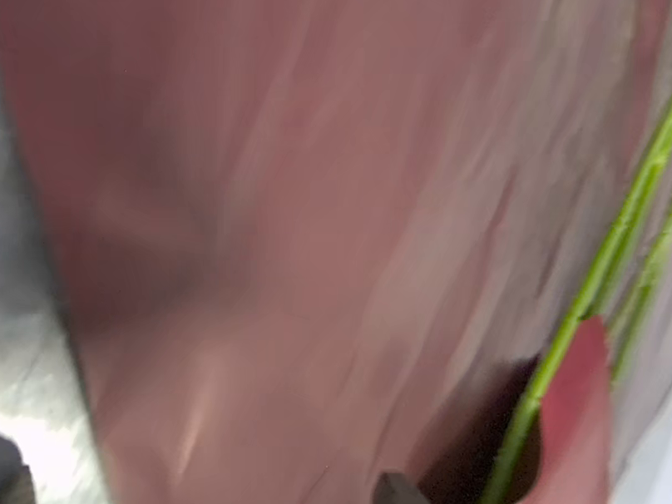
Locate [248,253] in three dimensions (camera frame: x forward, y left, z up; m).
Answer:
(0.116, 0.019, 0.000)

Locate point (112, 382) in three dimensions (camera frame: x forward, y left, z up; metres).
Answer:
(0.100, 0.041, -0.023)

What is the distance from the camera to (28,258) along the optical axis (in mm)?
79

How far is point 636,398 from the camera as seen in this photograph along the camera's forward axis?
50.8cm

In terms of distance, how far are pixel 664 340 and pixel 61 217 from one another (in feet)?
1.719

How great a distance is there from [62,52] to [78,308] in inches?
1.58

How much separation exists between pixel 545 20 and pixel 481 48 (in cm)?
3.6

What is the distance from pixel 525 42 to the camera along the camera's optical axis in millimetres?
167

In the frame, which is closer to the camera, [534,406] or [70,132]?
[70,132]

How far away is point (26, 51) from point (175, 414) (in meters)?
0.075

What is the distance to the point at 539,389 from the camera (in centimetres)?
27.4

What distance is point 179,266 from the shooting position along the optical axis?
0.103 metres

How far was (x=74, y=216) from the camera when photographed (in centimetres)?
8.3

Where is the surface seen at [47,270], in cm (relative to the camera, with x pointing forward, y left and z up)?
(8.3, 4.6, -0.3)

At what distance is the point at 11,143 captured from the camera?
0.235 ft

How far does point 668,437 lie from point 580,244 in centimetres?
50.7

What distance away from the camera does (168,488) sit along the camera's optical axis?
12.0 centimetres

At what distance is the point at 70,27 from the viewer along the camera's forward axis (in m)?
0.073

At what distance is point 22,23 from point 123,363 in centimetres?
5.9
